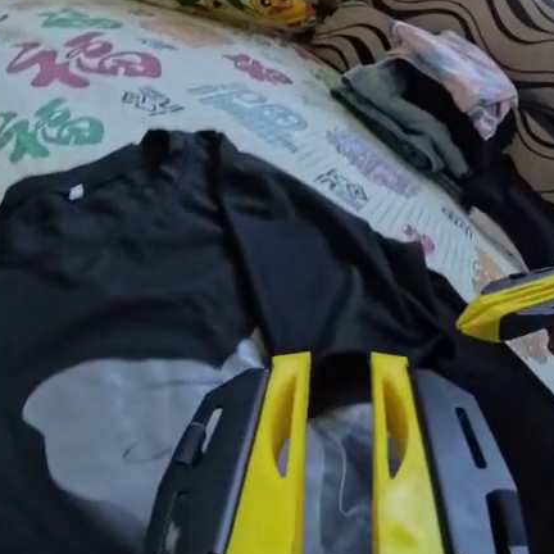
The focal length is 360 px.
What's the camera depth reading for the point at column 145, row 316 in cm? Tell me briefly.
Looks like 19.7 cm.
For the log: distance between the point at column 344, row 550 and the point at column 198, row 390 in cm? Tell me briefly.
About 11.6 cm.
How much more depth does the point at column 94, row 194 have than the point at column 484, row 495 in cm? Tell me briefly.
Roughly 18.3 cm.
Compute the depth difference, the point at column 230, row 101 minus the point at column 198, row 390. Report lengths in cm. Tell me briefly.
About 24.3 cm.
Estimate how far from the lens the point at column 51, row 459 is. Report lengths in cm. Tell me briefly.
It's roughly 13.5 cm from the lens.
The point at column 344, row 550: more than 6 cm from the lens or not? (yes/no)
yes
